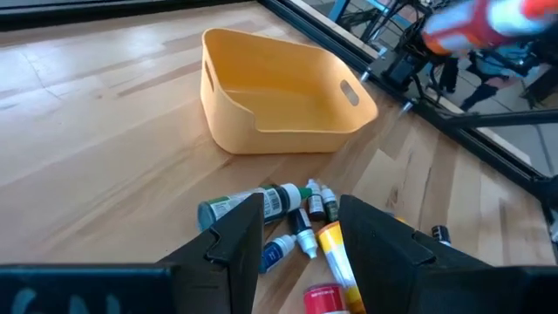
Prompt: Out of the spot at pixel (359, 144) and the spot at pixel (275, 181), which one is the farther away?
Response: Farther: the spot at pixel (359, 144)

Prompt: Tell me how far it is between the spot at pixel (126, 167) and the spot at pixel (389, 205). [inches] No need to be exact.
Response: That's roughly 12 inches.

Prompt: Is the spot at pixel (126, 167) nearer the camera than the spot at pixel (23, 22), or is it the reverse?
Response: the spot at pixel (126, 167)

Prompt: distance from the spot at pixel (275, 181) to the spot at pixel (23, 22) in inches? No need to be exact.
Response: I get 14 inches.

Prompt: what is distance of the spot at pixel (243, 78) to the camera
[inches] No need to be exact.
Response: Approximately 16 inches.

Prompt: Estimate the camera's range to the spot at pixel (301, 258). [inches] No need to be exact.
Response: 11 inches, roughly.

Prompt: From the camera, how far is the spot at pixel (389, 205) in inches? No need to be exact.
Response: Looks like 15 inches.

